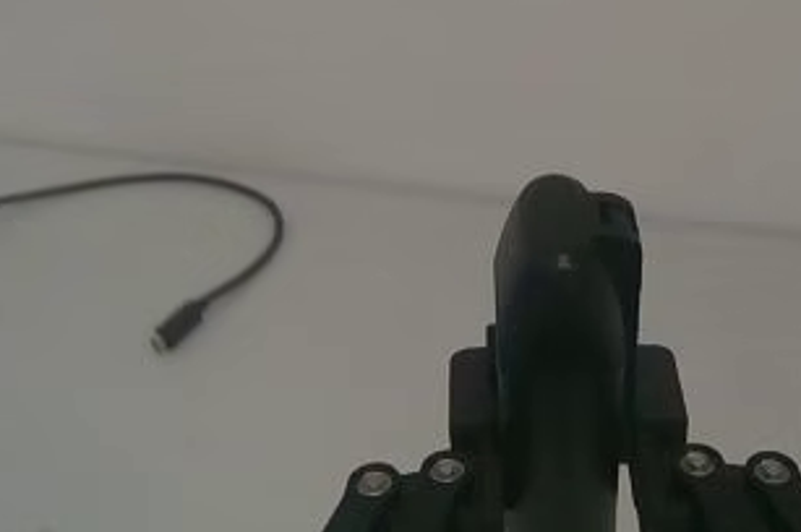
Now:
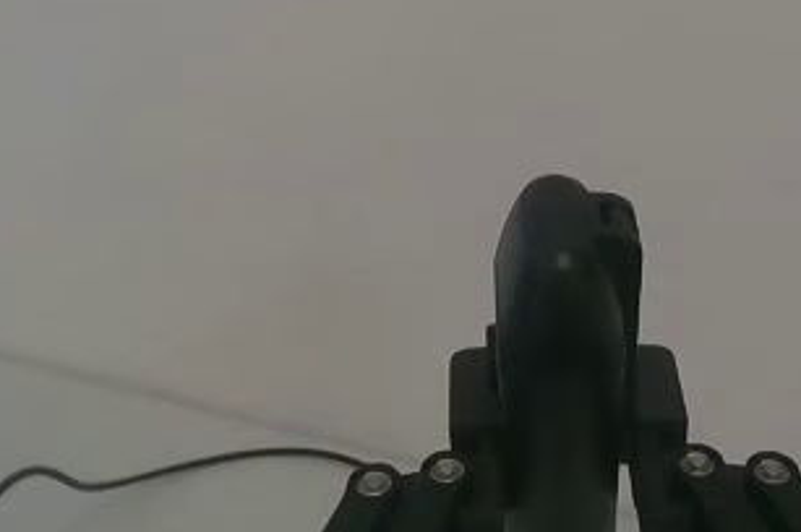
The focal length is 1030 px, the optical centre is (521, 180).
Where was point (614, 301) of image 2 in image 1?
on the gripper
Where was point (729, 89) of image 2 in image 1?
out of view
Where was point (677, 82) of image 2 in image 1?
out of view
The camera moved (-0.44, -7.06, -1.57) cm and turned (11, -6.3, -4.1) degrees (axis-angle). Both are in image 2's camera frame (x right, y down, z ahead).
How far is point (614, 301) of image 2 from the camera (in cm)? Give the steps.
In image 1: it moves with the camera, so can't triangulate
Estimated depth ~ 15.1 cm
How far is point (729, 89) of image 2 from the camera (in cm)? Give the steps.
In image 1: out of view, so can't triangulate
Estimated depth ~ 56.1 cm
